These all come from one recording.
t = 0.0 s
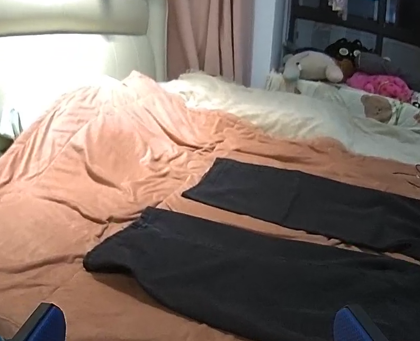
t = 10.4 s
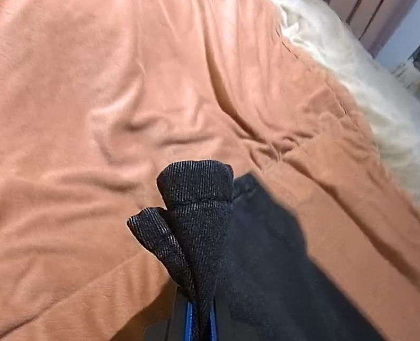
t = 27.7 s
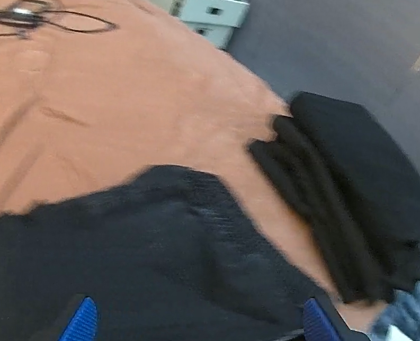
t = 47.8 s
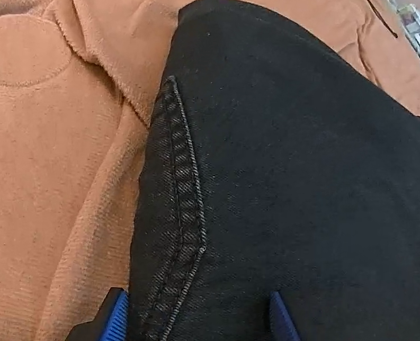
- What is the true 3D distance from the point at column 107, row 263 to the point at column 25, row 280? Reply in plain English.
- The point at column 25, row 280 lies at a distance from the point at column 107, row 263 of about 1.3 inches.
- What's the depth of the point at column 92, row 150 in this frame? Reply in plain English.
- The point at column 92, row 150 appears at a camera distance of 5.3 inches.
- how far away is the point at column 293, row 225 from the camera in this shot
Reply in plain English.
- The depth of the point at column 293, row 225 is 4.9 inches.
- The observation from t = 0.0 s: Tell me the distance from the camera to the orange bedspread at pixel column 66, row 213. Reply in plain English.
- The orange bedspread at pixel column 66, row 213 appears at a camera distance of 23.9 inches.
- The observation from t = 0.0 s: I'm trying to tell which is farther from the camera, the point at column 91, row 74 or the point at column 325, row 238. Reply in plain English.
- From the camera's viewpoint, the farther of the point at column 91, row 74 and the point at column 325, row 238 is the point at column 91, row 74.
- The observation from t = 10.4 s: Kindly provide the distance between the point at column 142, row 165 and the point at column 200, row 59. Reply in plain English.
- A straight line from the point at column 142, row 165 to the point at column 200, row 59 would be 7.7 inches long.
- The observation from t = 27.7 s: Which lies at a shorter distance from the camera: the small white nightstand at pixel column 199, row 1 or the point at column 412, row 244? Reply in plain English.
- The nearer to the camera, of the small white nightstand at pixel column 199, row 1 and the point at column 412, row 244, is the point at column 412, row 244.
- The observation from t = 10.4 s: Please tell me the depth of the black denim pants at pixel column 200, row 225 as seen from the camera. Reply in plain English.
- The black denim pants at pixel column 200, row 225 lie at roughly 4.4 inches from the camera.
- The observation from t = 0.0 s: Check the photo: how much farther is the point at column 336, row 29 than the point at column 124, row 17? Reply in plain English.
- Taking the point at column 124, row 17 as the reference, the point at column 336, row 29 is farther away by 33.8 inches.
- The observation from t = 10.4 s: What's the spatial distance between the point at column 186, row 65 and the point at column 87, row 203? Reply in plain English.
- The distance of the point at column 186, row 65 from the point at column 87, row 203 is about 9.0 inches.
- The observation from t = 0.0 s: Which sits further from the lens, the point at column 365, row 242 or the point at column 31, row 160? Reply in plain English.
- Of the point at column 31, row 160 and the point at column 365, row 242, the one with the larger depth is the point at column 31, row 160.
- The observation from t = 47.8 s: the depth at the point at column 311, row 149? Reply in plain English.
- The camera sees the point at column 311, row 149 at a depth of 5.8 inches.
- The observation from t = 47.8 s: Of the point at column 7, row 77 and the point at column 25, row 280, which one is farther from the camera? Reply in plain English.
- Between the point at column 25, row 280 and the point at column 7, row 77, the object deeper in the scene is the point at column 7, row 77.
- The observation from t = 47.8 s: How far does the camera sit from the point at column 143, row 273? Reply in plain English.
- The image puts the point at column 143, row 273 at a depth of 4.0 inches.
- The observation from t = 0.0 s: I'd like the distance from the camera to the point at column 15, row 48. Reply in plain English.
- The point at column 15, row 48 is at a depth of 33.7 inches.
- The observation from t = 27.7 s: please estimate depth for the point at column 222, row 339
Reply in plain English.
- The point at column 222, row 339 sits 9.4 inches from the camera.
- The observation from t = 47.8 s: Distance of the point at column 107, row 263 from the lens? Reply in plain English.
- The z-distance from the camera to the point at column 107, row 263 is 4.7 inches.
